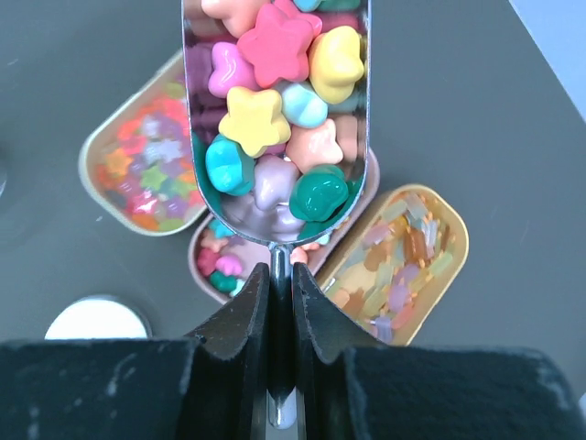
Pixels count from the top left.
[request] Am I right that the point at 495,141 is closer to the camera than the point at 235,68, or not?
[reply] No.
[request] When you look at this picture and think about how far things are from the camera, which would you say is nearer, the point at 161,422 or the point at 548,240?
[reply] The point at 161,422.
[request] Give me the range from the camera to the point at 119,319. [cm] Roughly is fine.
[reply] Approx. 30 cm.
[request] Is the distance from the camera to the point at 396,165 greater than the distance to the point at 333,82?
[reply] Yes.
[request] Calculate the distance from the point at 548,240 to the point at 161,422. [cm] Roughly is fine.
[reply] Approx. 51 cm.
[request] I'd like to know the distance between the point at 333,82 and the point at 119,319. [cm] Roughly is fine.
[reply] Approx. 28 cm.
